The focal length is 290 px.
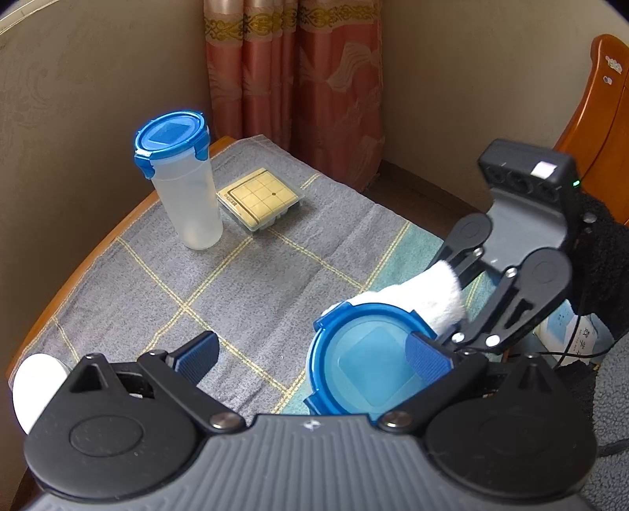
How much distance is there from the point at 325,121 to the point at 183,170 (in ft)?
1.961

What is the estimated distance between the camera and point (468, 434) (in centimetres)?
5.0

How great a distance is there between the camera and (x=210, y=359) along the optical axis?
0.120 meters

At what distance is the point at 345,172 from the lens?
0.945m

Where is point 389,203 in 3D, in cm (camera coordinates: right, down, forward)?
(32.7, -25.8, 117.4)

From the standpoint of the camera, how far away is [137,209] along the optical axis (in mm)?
390

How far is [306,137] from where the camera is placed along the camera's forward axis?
80.6cm

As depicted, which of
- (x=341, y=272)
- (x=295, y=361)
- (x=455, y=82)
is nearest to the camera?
(x=295, y=361)

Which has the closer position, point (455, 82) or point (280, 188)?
point (280, 188)

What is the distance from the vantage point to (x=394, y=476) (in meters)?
0.044

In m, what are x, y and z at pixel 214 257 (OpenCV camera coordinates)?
(-0.123, -0.009, 0.359)

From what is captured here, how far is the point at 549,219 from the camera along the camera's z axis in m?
0.166

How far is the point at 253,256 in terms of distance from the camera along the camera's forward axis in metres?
0.366

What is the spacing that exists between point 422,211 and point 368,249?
2.990ft

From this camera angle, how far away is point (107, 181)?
0.497 metres

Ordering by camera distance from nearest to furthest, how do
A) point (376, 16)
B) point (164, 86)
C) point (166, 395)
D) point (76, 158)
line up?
1. point (166, 395)
2. point (76, 158)
3. point (164, 86)
4. point (376, 16)

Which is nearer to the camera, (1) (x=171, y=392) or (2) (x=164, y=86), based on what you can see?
(1) (x=171, y=392)

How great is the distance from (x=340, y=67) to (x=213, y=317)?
2.331 feet

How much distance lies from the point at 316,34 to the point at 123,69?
0.429 m

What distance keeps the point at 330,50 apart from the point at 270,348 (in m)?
0.680

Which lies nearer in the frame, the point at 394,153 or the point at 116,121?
the point at 116,121

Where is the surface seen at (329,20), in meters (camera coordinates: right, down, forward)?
(0.041, -0.555, 0.491)

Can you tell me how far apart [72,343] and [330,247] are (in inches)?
14.54
